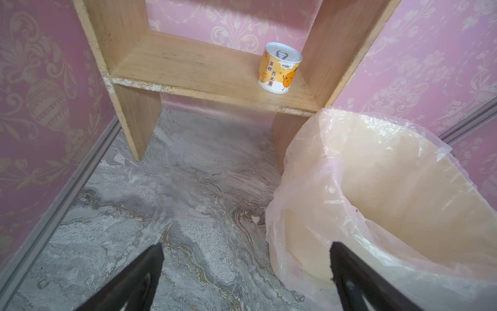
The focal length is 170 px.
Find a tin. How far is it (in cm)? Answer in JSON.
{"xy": [282, 58], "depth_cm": 31.4}
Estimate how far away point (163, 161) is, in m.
0.447
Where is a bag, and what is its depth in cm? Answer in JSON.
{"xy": [377, 189], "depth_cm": 34.5}
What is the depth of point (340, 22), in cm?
31.2
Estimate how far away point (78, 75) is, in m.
0.399
